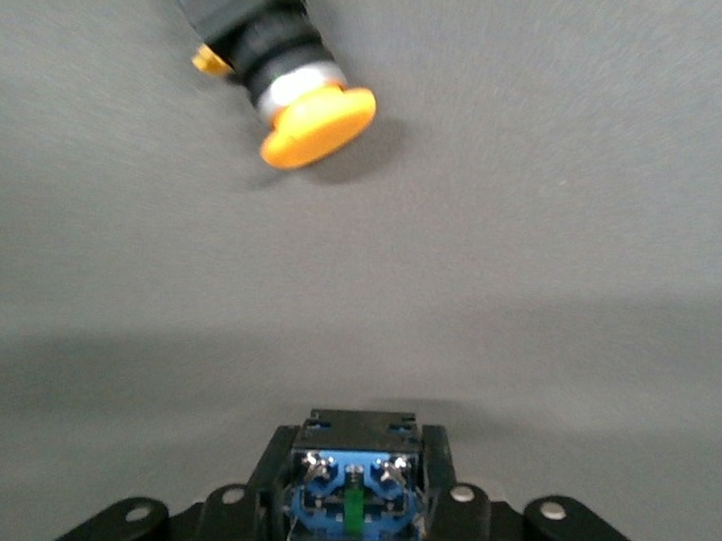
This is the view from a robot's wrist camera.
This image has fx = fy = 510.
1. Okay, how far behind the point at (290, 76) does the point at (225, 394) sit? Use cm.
4.2 cm
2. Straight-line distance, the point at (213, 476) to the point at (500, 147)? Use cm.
15.8 cm
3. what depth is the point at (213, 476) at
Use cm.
19.2 cm
